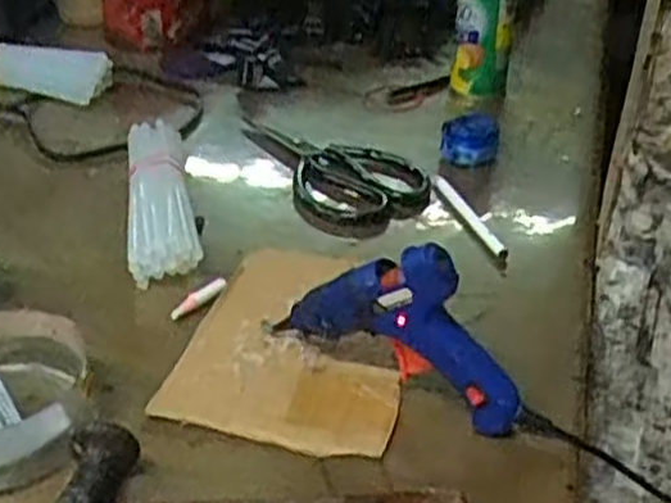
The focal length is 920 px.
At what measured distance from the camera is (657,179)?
501 mm

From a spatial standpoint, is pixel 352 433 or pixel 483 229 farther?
pixel 483 229

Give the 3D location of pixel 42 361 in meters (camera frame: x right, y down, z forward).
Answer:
(-0.164, 0.062, 0.521)

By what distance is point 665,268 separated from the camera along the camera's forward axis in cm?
53.6

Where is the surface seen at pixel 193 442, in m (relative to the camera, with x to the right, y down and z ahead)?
(-0.074, 0.099, 0.479)

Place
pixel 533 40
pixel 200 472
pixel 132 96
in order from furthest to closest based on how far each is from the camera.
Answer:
pixel 533 40
pixel 132 96
pixel 200 472

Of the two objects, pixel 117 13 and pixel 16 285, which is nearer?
pixel 16 285

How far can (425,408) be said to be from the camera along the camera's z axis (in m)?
0.507

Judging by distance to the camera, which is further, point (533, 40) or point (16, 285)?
point (533, 40)

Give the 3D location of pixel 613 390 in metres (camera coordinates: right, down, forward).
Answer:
(0.188, 0.094, 0.613)

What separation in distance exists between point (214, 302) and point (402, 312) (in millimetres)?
148

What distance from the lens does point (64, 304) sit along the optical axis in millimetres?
547

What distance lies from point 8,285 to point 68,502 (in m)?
0.216

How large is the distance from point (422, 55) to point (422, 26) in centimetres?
3.3

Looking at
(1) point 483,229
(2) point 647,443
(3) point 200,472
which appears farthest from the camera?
(1) point 483,229

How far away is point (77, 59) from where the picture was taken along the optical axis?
0.816 metres

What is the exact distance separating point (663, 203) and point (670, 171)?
30mm

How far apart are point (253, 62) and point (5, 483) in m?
0.518

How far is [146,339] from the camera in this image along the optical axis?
21.29 inches

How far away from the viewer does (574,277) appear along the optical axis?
0.606 metres

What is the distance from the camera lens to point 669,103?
18.25 inches

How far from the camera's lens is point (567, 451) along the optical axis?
0.464 meters

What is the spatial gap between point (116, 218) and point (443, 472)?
0.997 feet
